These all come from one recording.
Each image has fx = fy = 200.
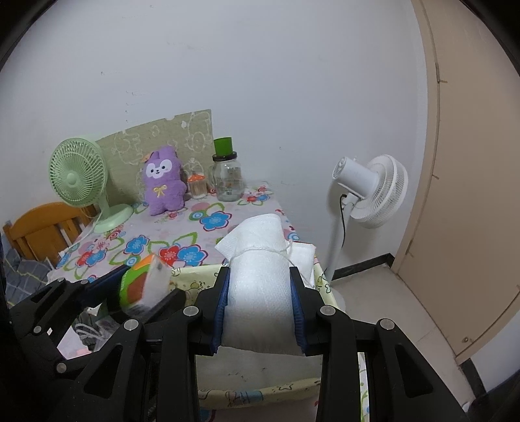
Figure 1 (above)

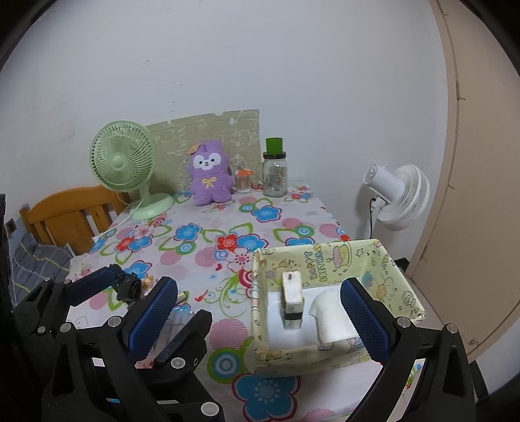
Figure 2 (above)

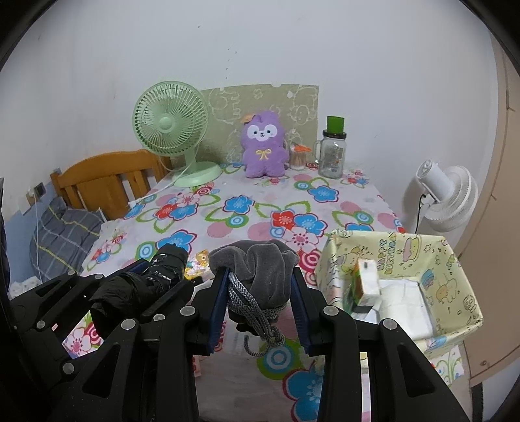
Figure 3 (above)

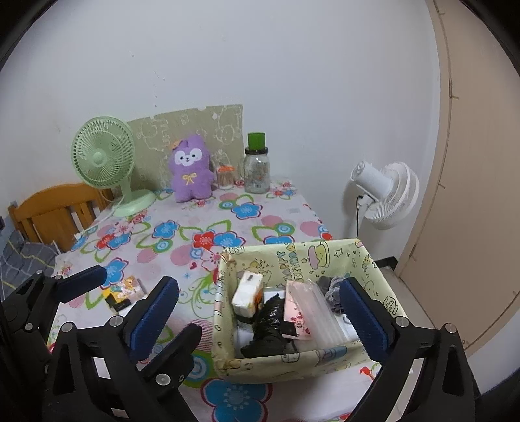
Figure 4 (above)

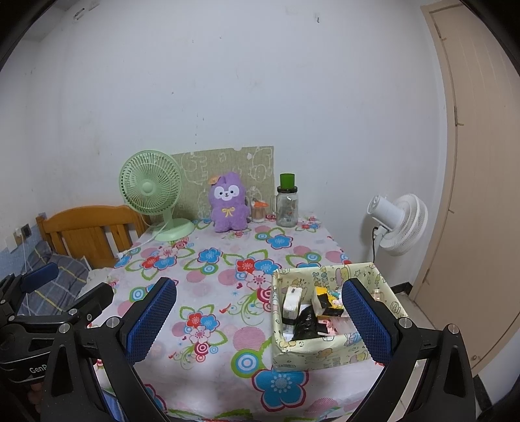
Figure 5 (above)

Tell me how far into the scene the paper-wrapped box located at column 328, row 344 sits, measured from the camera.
20.0 cm
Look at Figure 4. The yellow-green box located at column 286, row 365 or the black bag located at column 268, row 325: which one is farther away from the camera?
the black bag
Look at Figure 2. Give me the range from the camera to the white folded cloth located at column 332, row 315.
23.7 cm
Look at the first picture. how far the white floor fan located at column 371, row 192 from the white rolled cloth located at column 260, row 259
65.4 cm
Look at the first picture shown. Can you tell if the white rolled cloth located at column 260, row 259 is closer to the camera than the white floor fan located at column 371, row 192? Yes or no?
yes
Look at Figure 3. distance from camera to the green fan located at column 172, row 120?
41.9 cm
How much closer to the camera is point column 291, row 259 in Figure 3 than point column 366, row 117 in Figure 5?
58.6 cm
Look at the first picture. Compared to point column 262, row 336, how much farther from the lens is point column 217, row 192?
50.8 cm
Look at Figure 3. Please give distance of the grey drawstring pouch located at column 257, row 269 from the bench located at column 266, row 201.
38.2 cm
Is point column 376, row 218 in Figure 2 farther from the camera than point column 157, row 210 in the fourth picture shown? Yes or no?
yes
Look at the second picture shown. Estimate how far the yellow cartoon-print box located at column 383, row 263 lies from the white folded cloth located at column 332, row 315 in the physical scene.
10.5 cm
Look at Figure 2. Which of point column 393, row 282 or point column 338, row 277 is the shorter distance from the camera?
point column 393, row 282
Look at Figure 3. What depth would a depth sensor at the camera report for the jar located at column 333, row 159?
53.4 cm
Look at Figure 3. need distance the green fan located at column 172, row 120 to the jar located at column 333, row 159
45.2 cm
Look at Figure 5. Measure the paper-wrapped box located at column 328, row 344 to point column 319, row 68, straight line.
89.3 cm
